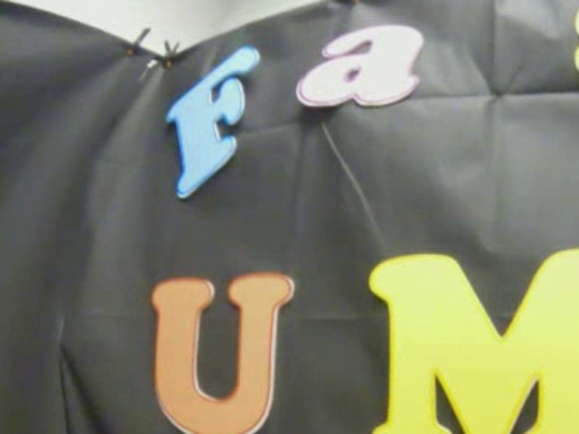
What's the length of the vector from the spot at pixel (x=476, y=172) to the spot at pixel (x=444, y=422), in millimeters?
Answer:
Roughly 393mm.
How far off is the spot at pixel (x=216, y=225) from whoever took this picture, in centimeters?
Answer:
Roughly 79.3cm.
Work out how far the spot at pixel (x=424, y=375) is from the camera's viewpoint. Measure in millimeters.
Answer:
Roughly 558mm.
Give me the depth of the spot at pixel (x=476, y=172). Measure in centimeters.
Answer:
Roughly 63.6cm.
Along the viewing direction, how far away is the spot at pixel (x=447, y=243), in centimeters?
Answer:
Roughly 61.4cm.
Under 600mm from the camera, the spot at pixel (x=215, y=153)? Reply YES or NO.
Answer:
NO.
